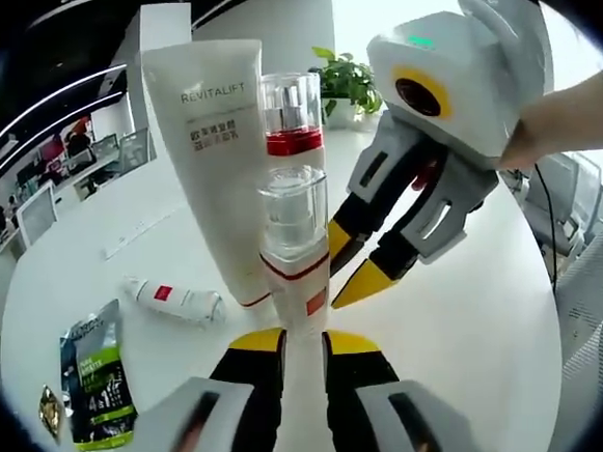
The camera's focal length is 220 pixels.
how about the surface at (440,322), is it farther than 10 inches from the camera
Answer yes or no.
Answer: No
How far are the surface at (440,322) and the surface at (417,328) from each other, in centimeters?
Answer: About 2.2 centimeters, straight-line.
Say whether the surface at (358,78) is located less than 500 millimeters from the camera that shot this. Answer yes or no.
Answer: No
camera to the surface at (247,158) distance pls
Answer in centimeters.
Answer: About 9.8 centimeters from the camera.
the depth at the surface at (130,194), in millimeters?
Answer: Somewhere near 439 millimeters.
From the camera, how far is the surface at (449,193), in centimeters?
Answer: Roughly 9.6 centimeters.
